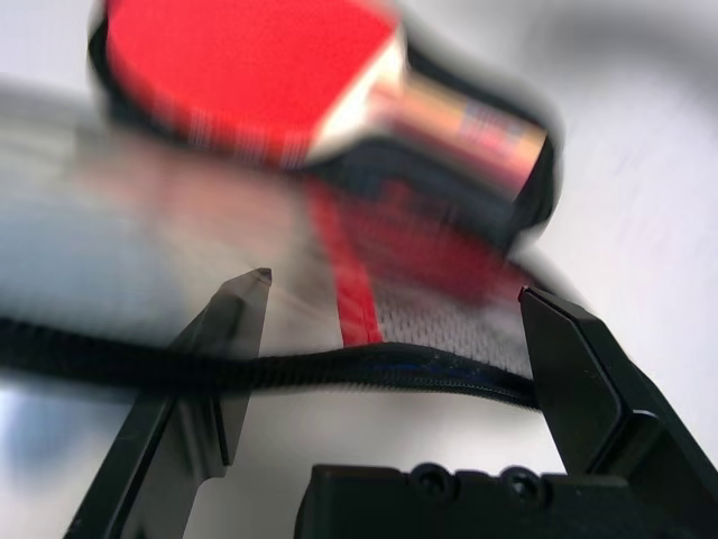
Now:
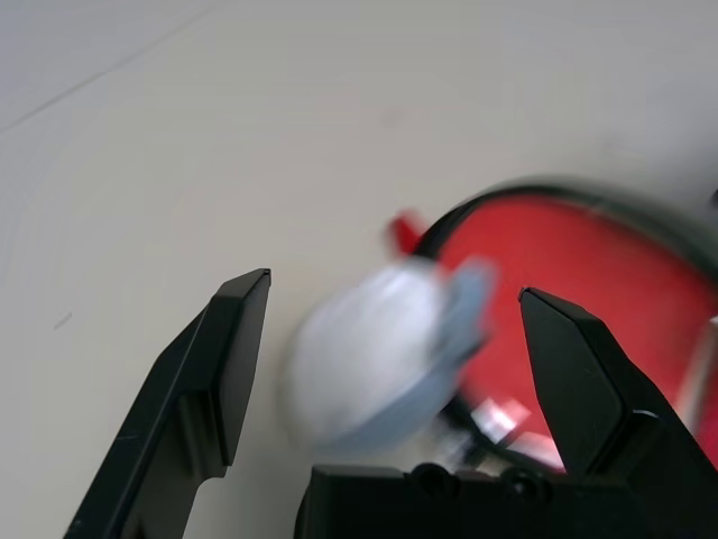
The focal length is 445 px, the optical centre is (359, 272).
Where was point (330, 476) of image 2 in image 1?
on the gripper
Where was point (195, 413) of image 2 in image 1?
on the gripper
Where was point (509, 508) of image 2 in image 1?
on the gripper
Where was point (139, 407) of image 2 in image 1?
on the gripper
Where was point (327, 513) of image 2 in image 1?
on the gripper
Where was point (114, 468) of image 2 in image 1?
on the gripper
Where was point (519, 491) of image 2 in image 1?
on the gripper
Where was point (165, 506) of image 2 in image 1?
on the gripper
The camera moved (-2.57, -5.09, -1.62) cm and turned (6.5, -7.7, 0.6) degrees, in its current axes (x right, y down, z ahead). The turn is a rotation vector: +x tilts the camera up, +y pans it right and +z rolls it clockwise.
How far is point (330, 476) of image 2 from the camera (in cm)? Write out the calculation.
Same point in image 1: it moves with the camera, so can't triangulate
Depth ≈ 6.1 cm
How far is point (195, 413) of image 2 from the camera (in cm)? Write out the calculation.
Same point in image 1: it moves with the camera, so can't triangulate
Depth ≈ 8.0 cm
